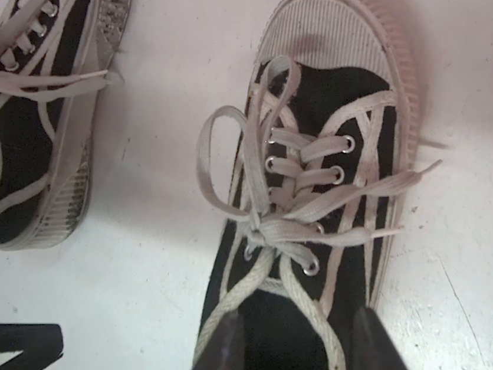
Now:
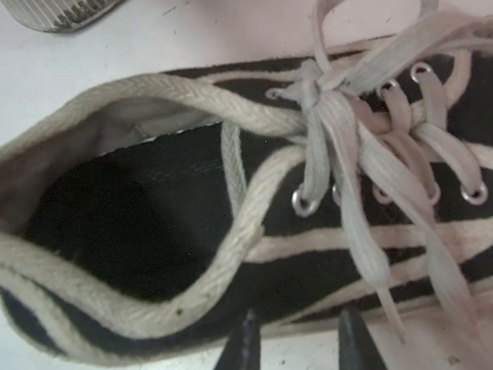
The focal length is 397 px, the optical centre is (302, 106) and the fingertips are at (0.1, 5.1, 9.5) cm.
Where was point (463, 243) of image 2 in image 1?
[369, 166]
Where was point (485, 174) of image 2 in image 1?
[341, 133]
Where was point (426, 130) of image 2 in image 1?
[304, 155]
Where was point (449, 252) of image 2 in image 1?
[370, 181]
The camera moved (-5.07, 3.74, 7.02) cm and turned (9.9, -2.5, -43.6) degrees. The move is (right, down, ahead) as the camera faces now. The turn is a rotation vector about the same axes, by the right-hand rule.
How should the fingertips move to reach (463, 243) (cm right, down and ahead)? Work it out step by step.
In image 1: (369, 166)
Lens distortion: small
With the camera's turn undone = (369, 166) rotated by (-9.9, 2.5, 43.6) degrees = (300, 271)
Parallax in x = 300 - 463 = -163 px
Pixels from centre = 300 - 302 = -2 px
Depth = (focal length * move right - pixels from centre * move ahead) / parallax = (397 * (-5.07) - (-2) * 7.02) / (-163) = (-2012.79 - (-14.04)) / (-163) = -1998.75 / (-163) = 12.3 cm
Right of the camera: about 5.0 cm
Down from the camera: about 4.0 cm
Offset = (right, down, depth) - fingertips = (5.0, 4.0, 12.3) - (0.1, 5.1, 9.5) = (4.9, -1.1, 2.8) cm
Between the fingers? no
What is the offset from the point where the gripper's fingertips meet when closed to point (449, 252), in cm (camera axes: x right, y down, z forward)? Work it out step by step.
In image 1: (370, 181)
Lens distortion: small
With the camera's turn undone = (370, 181) rotated by (-9.9, 2.5, 43.6) degrees = (290, 284)
Parallax in x = 290 - 449 = -159 px
Pixels from centre = 290 - 302 = -12 px
Depth = (focal length * move right - pixels from centre * move ahead) / parallax = (397 * (-5.07) - (-12) * 7.02) / (-159) = (-2012.79 - (-84.24)) / (-159) = -1928.55 / (-159) = 12.1 cm
Right of the camera: about 4.5 cm
Down from the camera: about 4.2 cm
Offset = (right, down, depth) - fingertips = (4.5, 4.2, 12.1) - (0.1, 5.1, 9.5) = (4.4, -0.9, 2.6) cm
Between the fingers? no
